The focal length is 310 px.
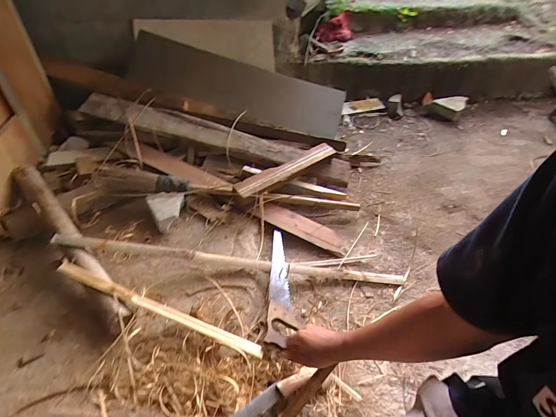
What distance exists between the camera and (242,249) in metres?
0.950

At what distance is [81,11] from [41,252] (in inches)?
45.87

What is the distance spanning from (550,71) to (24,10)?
2538 millimetres

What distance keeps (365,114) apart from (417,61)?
41.3cm

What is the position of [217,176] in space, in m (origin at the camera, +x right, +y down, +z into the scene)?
(-0.219, -0.117, 1.136)

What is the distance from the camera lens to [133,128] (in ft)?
3.908

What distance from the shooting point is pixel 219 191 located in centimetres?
106.9

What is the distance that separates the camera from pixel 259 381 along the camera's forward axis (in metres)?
0.693

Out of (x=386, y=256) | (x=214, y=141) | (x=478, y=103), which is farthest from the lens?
(x=478, y=103)

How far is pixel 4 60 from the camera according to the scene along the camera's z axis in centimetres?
107.4

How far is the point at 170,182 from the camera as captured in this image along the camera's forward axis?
1.042 m

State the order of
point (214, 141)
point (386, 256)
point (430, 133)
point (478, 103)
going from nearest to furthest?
1. point (386, 256)
2. point (214, 141)
3. point (430, 133)
4. point (478, 103)

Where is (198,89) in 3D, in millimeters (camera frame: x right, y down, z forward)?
(-409, -617, 1623)

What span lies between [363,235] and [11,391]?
0.994 metres

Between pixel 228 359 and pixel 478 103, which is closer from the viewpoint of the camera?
pixel 228 359

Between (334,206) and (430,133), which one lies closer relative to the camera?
(334,206)

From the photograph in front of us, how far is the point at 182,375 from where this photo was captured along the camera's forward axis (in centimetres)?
67.4

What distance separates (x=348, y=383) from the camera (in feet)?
2.390

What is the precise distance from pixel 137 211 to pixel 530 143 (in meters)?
1.757

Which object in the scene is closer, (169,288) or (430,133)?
(169,288)

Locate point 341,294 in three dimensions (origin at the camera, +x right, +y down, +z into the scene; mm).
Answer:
(180, 246, 893)

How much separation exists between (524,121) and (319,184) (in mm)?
1286

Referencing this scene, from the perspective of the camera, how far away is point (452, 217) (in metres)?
1.142
